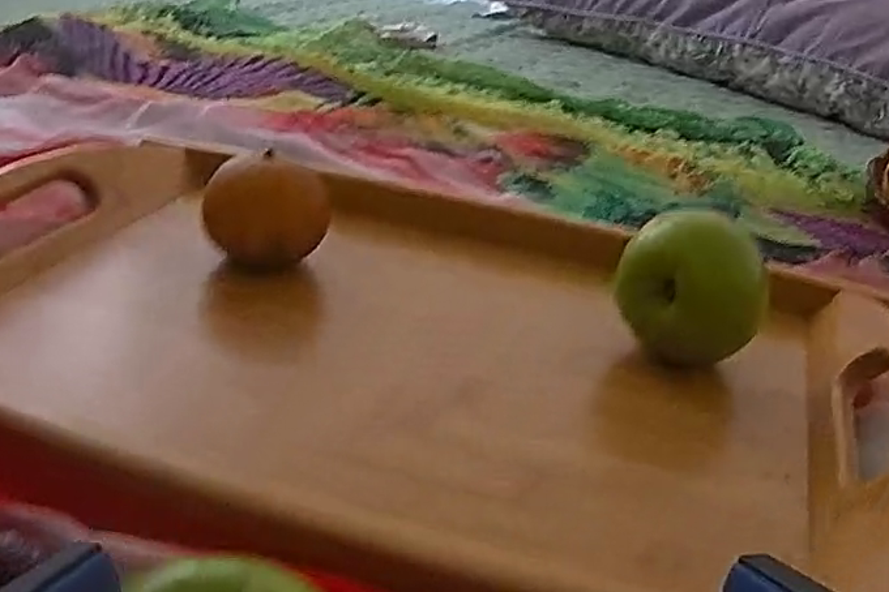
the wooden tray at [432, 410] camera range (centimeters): 30.6
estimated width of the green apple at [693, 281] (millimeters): 54
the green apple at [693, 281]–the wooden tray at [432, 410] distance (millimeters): 101
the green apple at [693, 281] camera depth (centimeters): 32.6
